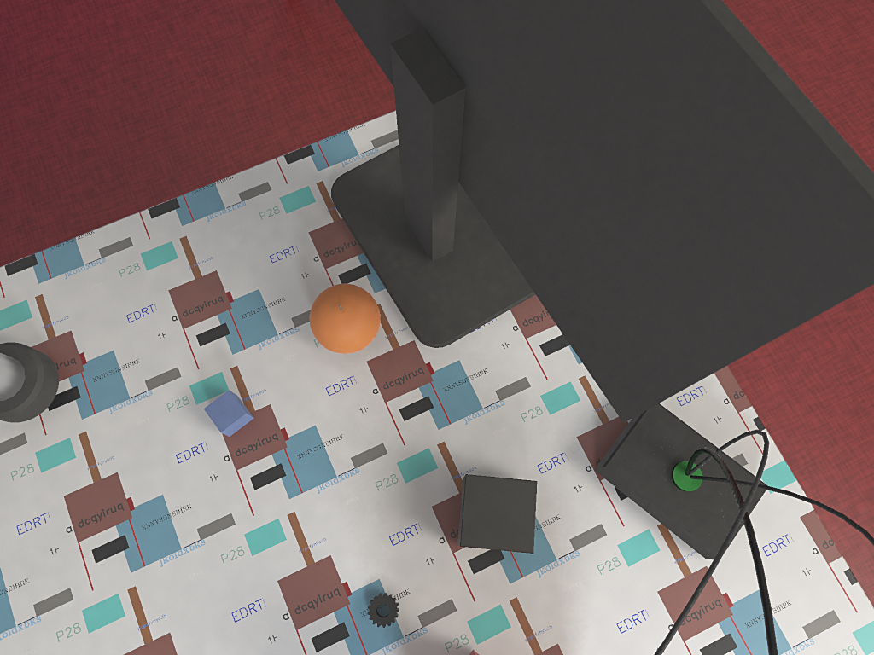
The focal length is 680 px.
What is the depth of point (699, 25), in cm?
23.1
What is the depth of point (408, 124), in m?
0.513
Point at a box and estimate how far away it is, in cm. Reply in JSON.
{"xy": [498, 513], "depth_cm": 58.4}
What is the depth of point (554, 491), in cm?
64.3
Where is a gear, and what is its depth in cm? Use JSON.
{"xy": [377, 616], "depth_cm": 59.9}
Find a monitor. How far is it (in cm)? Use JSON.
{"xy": [605, 183], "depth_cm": 34.6}
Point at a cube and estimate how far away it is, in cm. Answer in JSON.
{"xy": [229, 413], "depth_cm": 63.3}
